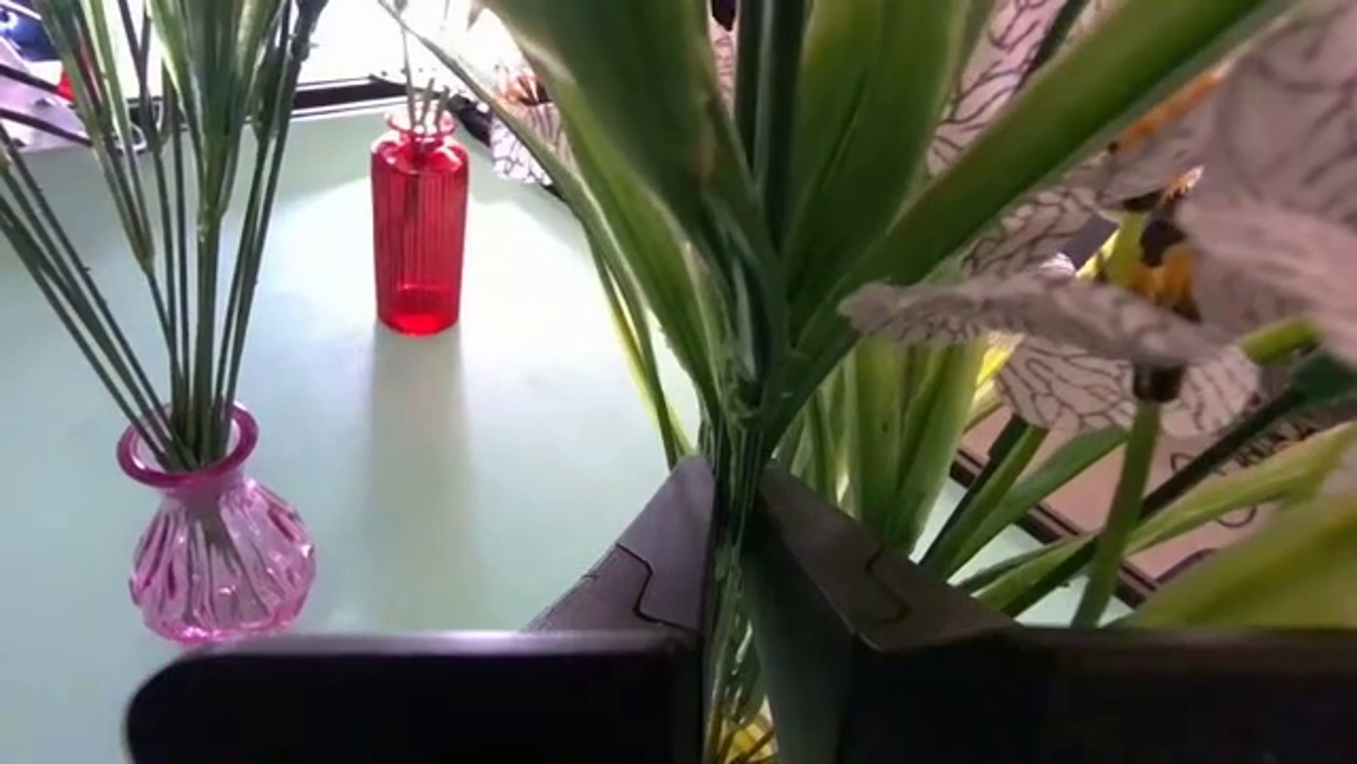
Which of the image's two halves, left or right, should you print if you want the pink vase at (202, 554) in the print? Left
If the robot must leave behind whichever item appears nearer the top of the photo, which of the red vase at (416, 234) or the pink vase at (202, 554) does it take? The pink vase
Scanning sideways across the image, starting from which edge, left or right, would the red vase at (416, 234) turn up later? Right
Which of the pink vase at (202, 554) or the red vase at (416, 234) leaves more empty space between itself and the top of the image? The pink vase
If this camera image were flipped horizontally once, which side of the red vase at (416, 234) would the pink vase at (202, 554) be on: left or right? Right
